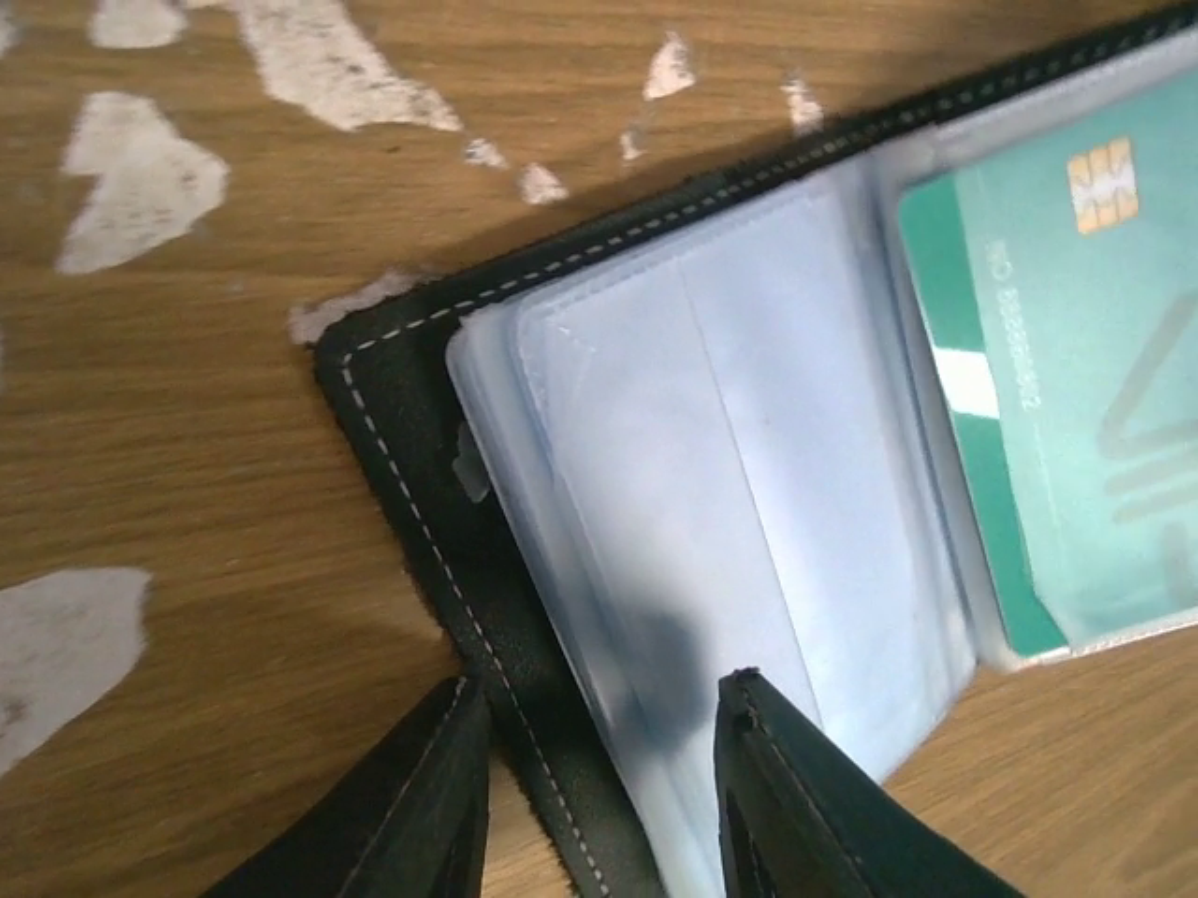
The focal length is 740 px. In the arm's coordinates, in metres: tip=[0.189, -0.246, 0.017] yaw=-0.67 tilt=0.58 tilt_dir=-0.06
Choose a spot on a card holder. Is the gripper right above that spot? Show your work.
Card holder: pixel (380, 363)
Going straight down, the gripper lands at: (602, 719)
Error right in the image ≈ -0.025 m
Error up in the image ≈ 0.046 m
Image right, in the arm's axes = (cos(yaw), sin(yaw)) = (cos(-0.67), sin(-0.67)) = (0.784, -0.621)
Image up, in the arm's axes = (-sin(yaw), cos(yaw)) = (0.621, 0.784)
Move = error right × image right + error up × image up = -0.025 × (0.784, -0.621) + 0.046 × (0.621, 0.784) = (0.009, 0.052) m
Target = tip + move = (0.189, -0.246) + (0.009, 0.052) = (0.198, -0.194) m
Distance to move = √(0.009² + 0.052²) = 0.053 m
Lined up (within 0.02 m)? 0.053 ≥ 0.02, so no
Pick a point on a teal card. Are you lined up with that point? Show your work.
Teal card: pixel (1054, 260)
Going straight down, the gripper lands at: (602, 719)
Error right in the image ≈ 0.066 m
Error up in the image ≈ 0.060 m
Image right, in the arm's axes = (cos(yaw), sin(yaw)) = (cos(-0.67), sin(-0.67)) = (0.784, -0.621)
Image up, in the arm's axes = (-sin(yaw), cos(yaw)) = (0.621, 0.784)
Move = error right × image right + error up × image up = 0.066 × (0.784, -0.621) + 0.060 × (0.621, 0.784) = (0.089, 0.006) m
Target = tip + move = (0.189, -0.246) + (0.089, 0.006) = (0.278, -0.240) m
Distance to move = √(0.089² + 0.006²) = 0.089 m
Lined up (within 0.02 m)? 0.089 ≥ 0.02, so no
